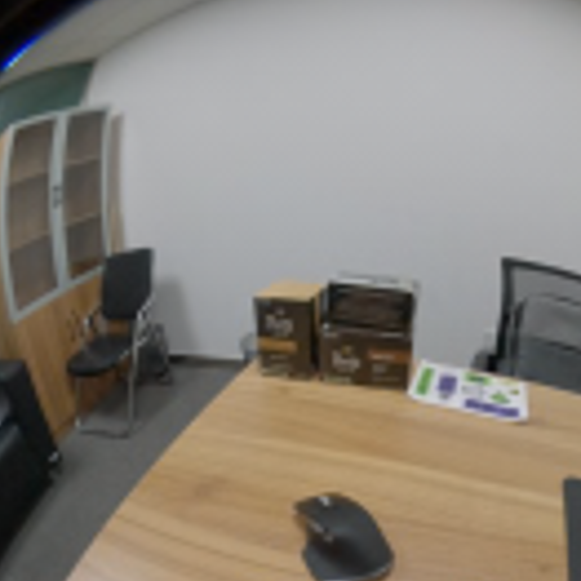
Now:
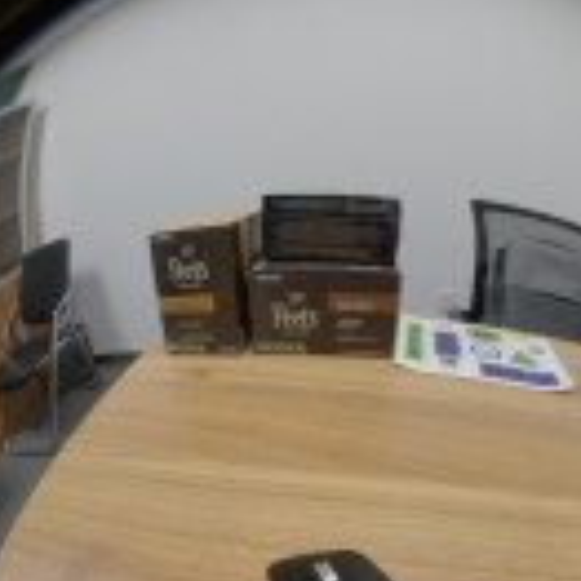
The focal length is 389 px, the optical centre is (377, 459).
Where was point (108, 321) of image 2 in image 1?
[184, 326]
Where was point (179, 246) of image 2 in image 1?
[274, 307]
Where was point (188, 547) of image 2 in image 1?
[273, 481]
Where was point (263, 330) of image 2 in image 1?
[326, 366]
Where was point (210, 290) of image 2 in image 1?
[293, 339]
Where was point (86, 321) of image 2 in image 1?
[163, 323]
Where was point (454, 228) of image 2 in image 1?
[497, 274]
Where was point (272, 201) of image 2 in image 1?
[335, 287]
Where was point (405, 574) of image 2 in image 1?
[383, 505]
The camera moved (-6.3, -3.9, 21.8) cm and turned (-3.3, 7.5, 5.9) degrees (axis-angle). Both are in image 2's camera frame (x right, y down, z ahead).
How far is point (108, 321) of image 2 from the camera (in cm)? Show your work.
In image 1: (184, 326)
Lens distortion: too large to triangulate
Depth by eye ≈ 156.6 cm
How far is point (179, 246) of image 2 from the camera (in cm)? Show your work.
In image 1: (274, 307)
Lens distortion: too large to triangulate
Depth by eye ≈ 29.4 cm
